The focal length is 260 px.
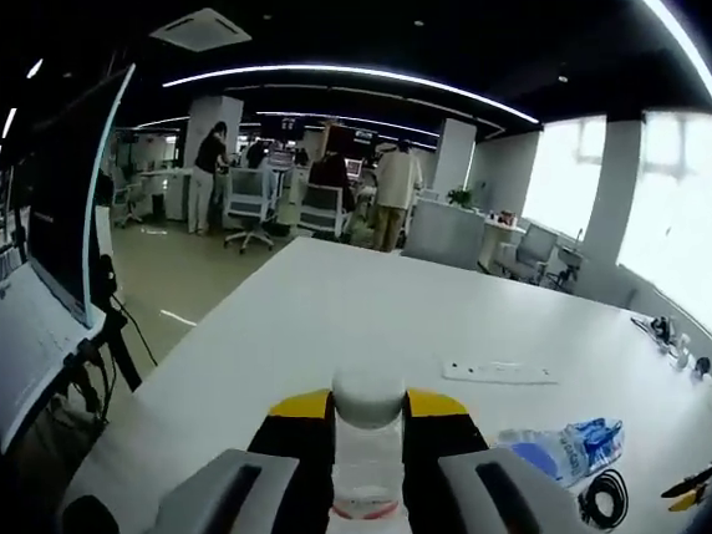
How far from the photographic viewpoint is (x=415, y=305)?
2.073 ft

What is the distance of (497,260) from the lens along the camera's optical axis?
285.2 cm

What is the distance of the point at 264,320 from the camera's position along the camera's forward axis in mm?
475

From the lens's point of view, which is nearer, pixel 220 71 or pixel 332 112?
pixel 220 71

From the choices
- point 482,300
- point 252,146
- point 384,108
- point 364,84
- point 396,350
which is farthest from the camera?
point 384,108

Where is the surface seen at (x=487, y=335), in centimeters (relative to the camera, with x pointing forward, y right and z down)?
(54.2, 30.4, 15.8)

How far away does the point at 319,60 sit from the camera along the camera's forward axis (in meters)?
3.069

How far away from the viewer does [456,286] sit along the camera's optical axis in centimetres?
78.2

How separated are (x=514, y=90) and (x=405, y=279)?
4059 mm

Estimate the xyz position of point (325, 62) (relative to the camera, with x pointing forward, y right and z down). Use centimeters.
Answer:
(310.5, -50.6, -311.5)

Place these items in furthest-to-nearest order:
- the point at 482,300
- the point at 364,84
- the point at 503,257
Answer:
1. the point at 364,84
2. the point at 503,257
3. the point at 482,300

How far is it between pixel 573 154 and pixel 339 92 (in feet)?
15.257

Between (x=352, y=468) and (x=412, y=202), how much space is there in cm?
272.9

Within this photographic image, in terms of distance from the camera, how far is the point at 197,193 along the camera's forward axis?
285.7 centimetres

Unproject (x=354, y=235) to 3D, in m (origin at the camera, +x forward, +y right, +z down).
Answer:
(3.373, -0.025, -0.401)

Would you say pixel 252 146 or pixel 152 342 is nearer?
pixel 152 342

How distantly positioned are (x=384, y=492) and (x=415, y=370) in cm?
22.9

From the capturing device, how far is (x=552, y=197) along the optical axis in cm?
300.8

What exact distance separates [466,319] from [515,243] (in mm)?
3063

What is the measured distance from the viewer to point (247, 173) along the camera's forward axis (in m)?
2.467

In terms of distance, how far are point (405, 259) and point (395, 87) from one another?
4.705 meters

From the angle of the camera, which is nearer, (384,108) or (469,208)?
(469,208)

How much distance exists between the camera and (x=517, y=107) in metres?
3.140
